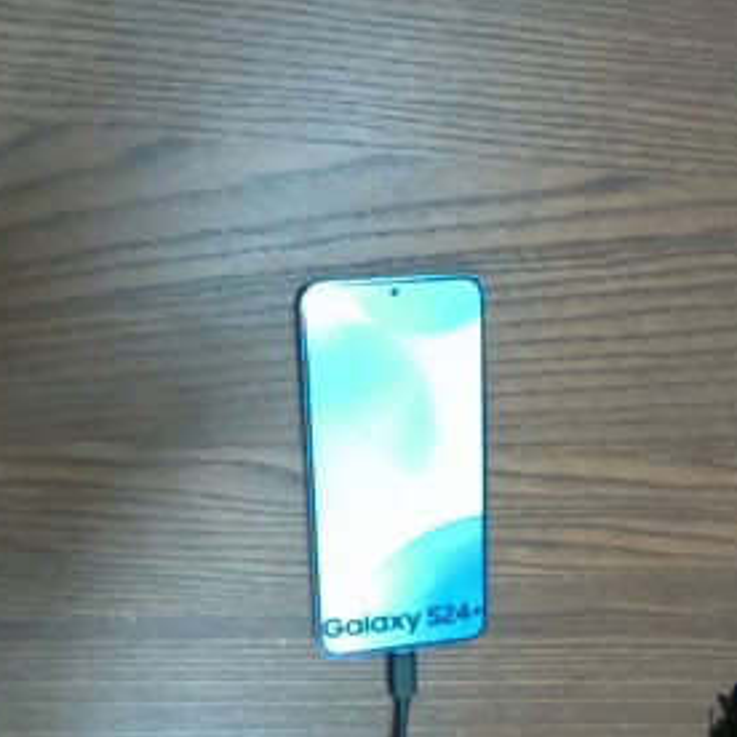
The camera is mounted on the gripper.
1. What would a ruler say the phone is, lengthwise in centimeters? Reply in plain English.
Around 15.6 centimetres long.
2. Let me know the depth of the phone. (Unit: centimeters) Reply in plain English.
The depth is 35.7 centimetres.
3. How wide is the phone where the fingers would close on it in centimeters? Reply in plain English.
About 7.4 centimetres across.
